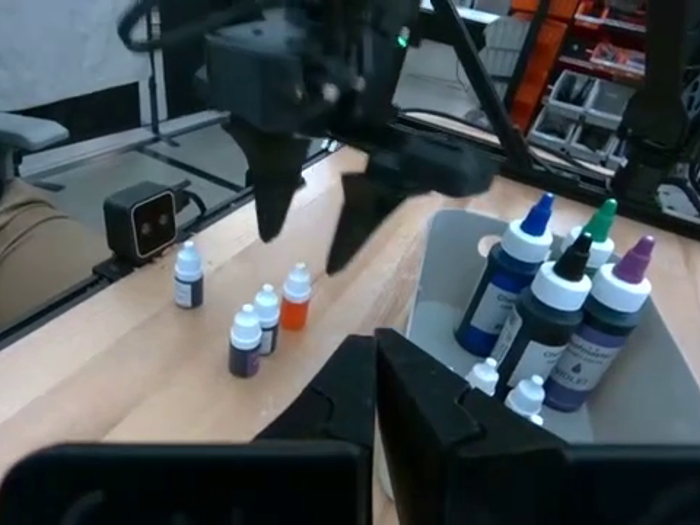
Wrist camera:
Is the point at x=521, y=341 less than 0.16 m from the camera?
No
Distance from the point at x=451, y=37 to the point at x=500, y=473?
Approx. 0.634 m
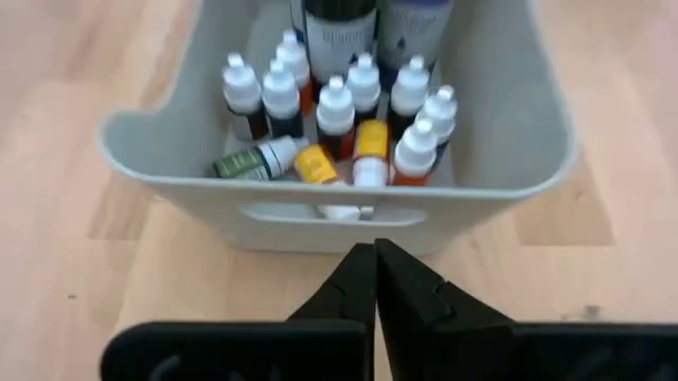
Is the point at x=307, y=253 less than 0.09 m from the camera?
No
Distance from the point at x=27, y=277 to the point at x=595, y=55?
Approx. 0.346 m
